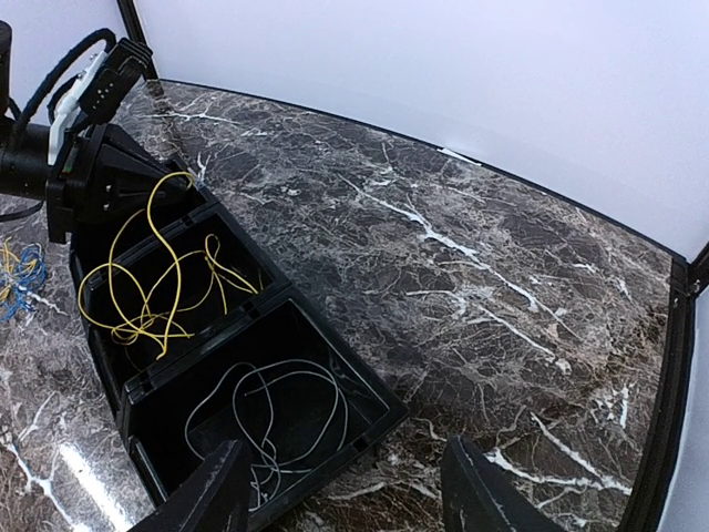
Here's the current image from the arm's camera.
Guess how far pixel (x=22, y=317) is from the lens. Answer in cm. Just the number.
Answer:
35.6
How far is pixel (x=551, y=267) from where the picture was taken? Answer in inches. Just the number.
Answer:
13.8
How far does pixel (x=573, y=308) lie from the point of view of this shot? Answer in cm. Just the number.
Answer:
31.9
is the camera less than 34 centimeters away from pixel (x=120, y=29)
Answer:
no
